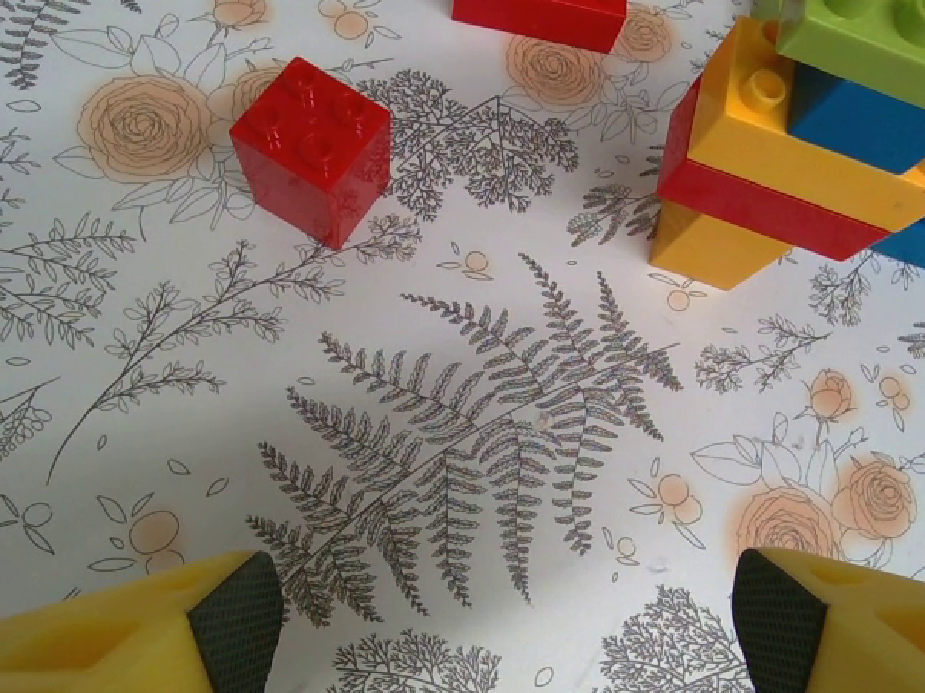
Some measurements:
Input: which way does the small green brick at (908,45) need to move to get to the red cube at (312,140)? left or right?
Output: left
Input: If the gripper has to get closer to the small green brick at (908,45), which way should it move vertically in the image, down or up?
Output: up
